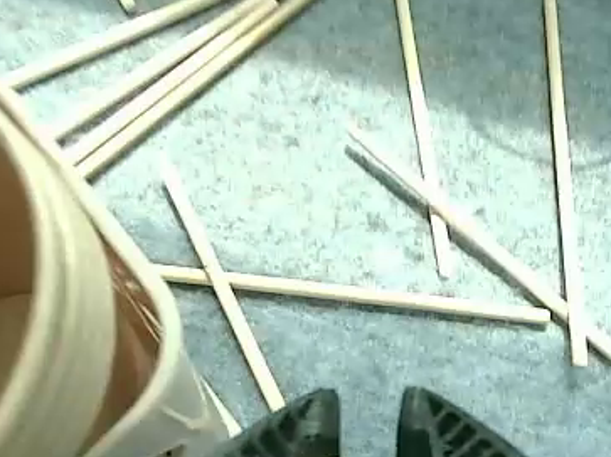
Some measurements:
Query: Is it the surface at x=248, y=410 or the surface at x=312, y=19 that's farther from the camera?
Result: the surface at x=312, y=19
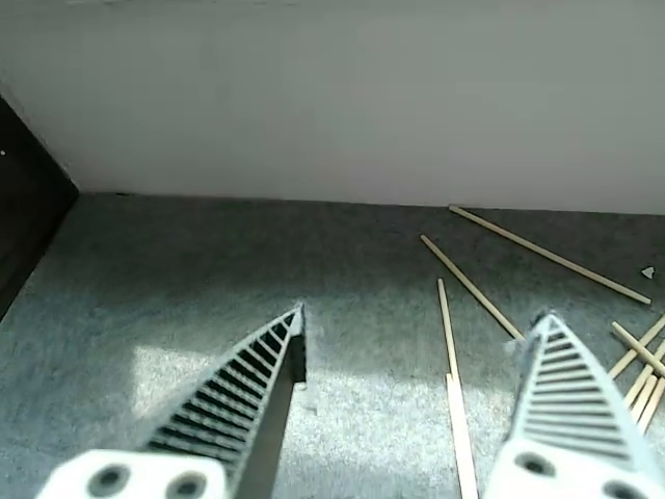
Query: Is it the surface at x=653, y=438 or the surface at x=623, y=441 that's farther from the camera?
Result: the surface at x=653, y=438
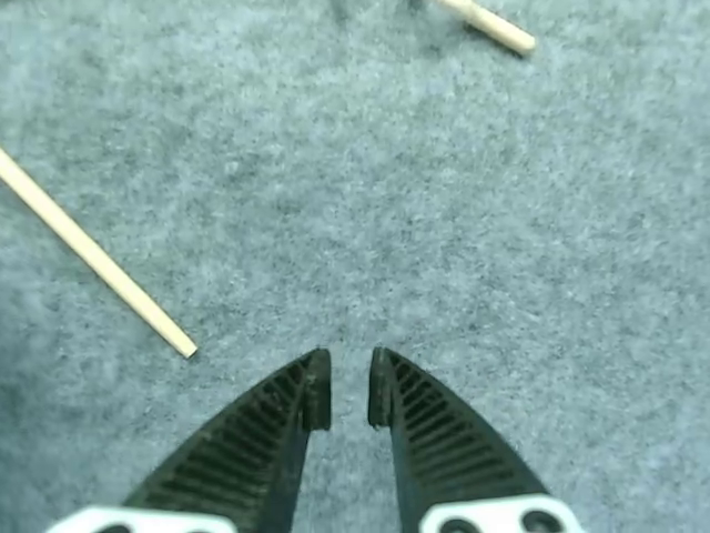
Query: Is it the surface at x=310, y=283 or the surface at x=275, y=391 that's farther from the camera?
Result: the surface at x=310, y=283
